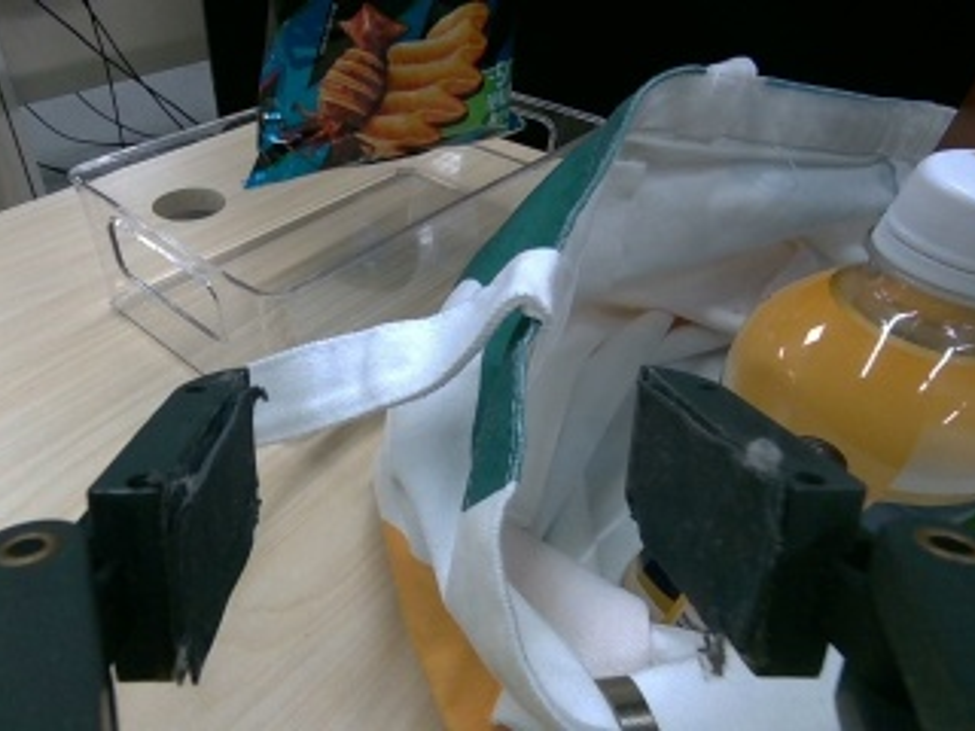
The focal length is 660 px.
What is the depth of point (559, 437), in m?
0.268
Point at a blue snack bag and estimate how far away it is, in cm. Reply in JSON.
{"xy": [385, 71], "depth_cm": 32.6}
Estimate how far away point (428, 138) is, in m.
0.350
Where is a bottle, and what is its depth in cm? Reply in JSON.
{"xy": [885, 357], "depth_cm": 12.9}
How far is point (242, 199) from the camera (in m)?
0.463
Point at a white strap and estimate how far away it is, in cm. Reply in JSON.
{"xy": [345, 376], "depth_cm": 15.3}
